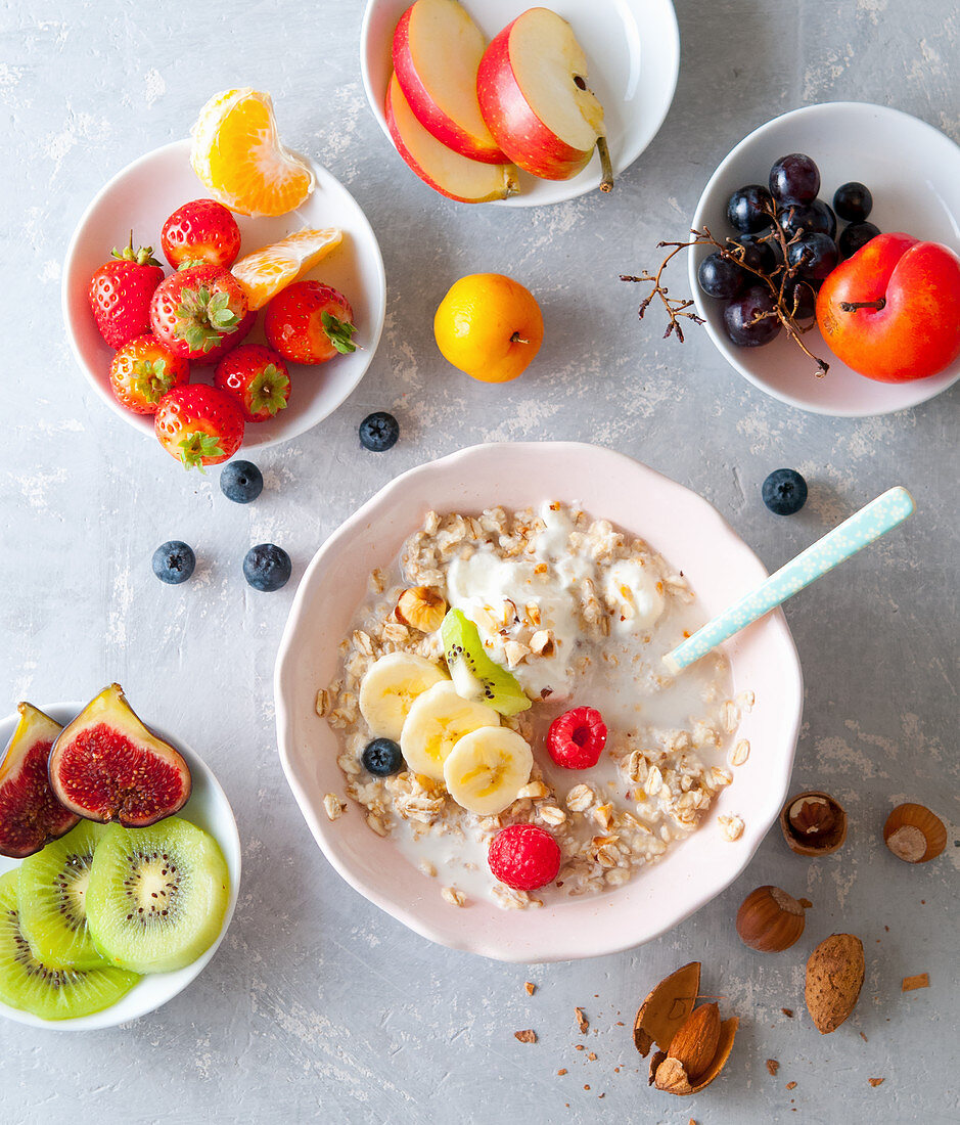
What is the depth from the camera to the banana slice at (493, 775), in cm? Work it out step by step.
Opposite edges: (443, 768), (531, 768)
True size across the line of sight ≈ 2.9 cm
Size in the image = 531 - 443 = 88 px
Focal length ≈ 1540 px
Depth = focal length · true size / size in the image = 1540 · 2.9 / 88 = 50.8 cm
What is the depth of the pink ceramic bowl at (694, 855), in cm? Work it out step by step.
Opposite edges: (273, 693), (801, 693)
True size across the line of sight ≈ 17.7 cm
Size in the image = 801 - 273 = 528 px
Depth = focal length · true size / size in the image = 1540 · 17.7 / 528 = 51.6 cm
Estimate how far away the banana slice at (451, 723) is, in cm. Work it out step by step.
Opposite edges: (412, 770), (480, 702)
True size across the line of sight ≈ 3.2 cm
Size in the image = √((480 - 412)² + (770 - 702)²) = 96 px
Depth = focal length · true size / size in the image = 1540 · 3.2 / 96 = 51.3 cm
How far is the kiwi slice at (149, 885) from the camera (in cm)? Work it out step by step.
Opposite edges: (164, 818), (163, 972)
True size across the line of sight ≈ 5.2 cm
Size in the image = √((164 - 163)² + (972 - 818)²) = 154 px
Depth = focal length · true size / size in the image = 1540 · 5.2 / 154 = 52.0 cm
